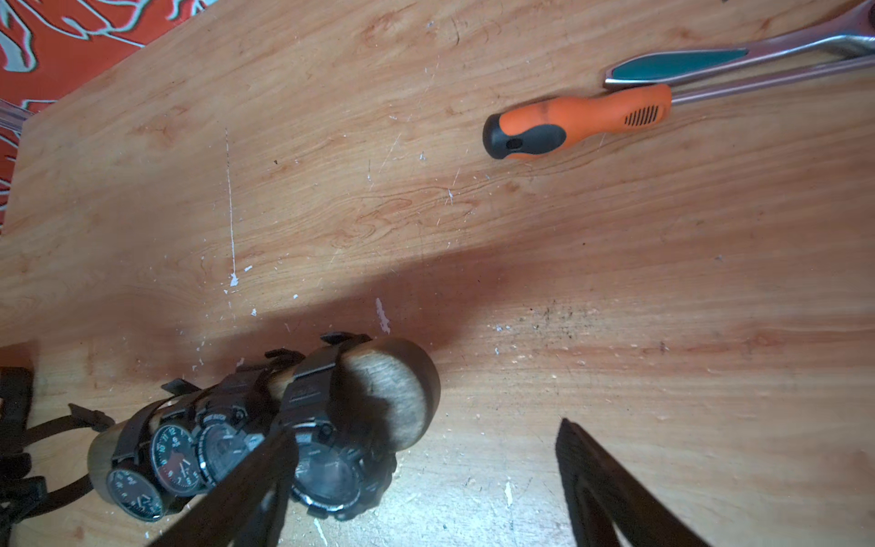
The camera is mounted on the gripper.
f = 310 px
Question: What is the depth value of the outer sport watch at [347, 464] in centimeters? Leave out the unit.
Answer: 13.0

Question: Does aligning the hand with the outer sport watch at [347, 464] involve moving right?
Answer: no

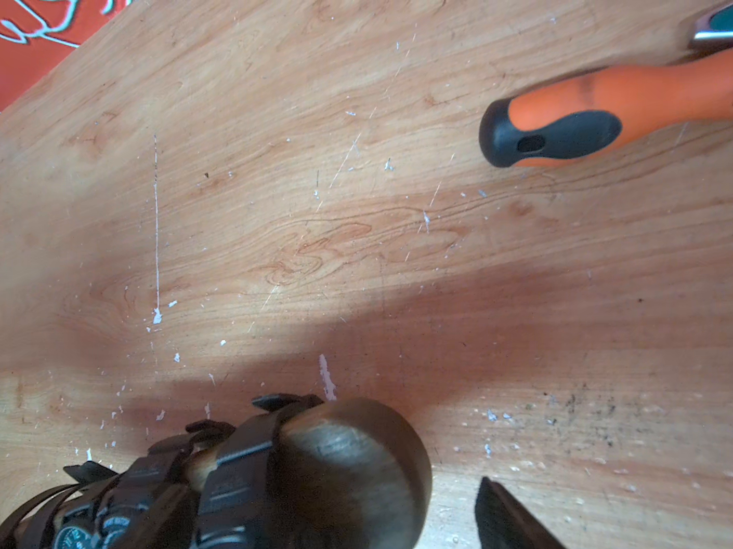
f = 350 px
Question: What is the depth value of the orange-handled screwdriver in centimeters? Leave out the unit.
Answer: 14.1

Question: Does aligning the hand with the orange-handled screwdriver involve moving right?
Answer: yes

